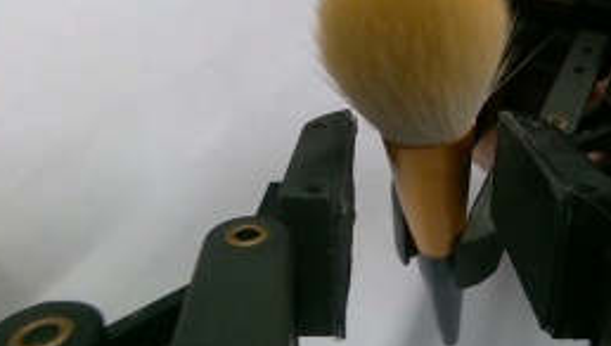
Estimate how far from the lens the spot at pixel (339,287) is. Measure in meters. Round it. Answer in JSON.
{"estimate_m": 0.08}
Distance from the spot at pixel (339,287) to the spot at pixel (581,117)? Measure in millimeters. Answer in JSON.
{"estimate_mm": 97}
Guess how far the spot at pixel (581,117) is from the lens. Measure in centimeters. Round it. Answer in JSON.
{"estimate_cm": 14}
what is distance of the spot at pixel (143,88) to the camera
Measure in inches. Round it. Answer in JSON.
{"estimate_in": 14}
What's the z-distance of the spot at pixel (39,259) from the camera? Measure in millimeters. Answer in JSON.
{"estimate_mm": 249}
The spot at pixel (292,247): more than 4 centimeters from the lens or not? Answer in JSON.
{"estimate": true}
